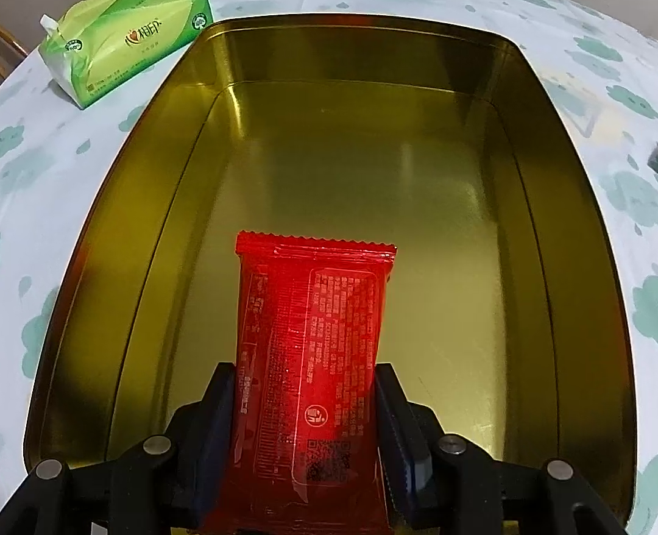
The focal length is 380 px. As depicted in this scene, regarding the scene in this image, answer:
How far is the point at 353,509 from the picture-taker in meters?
0.09

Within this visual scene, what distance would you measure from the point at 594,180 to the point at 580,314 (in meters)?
0.12

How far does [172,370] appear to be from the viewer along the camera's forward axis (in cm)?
13.7

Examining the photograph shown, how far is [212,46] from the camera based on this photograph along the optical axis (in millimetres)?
177

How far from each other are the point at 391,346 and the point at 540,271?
0.256 ft

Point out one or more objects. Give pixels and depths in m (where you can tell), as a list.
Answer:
- red snack packet [311,352]
- deep rectangular tin [582,242]: 0.118 m
- green tissue pack [128,32]: 0.212 m

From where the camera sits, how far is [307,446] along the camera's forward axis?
0.319ft

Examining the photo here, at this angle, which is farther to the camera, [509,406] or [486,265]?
[486,265]

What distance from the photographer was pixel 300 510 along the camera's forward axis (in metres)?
0.09

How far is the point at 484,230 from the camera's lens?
0.539 ft

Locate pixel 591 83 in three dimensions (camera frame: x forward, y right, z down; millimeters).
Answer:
(237, 229, -160)

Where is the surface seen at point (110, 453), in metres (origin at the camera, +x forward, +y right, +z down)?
(0.111, -0.081, 0.069)

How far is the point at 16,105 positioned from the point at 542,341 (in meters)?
0.46

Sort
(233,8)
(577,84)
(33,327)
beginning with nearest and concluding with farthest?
(33,327) → (577,84) → (233,8)

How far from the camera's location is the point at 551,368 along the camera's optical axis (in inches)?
5.15

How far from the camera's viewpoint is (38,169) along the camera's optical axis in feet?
0.65

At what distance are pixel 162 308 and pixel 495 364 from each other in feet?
0.45

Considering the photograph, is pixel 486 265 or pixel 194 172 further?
pixel 194 172
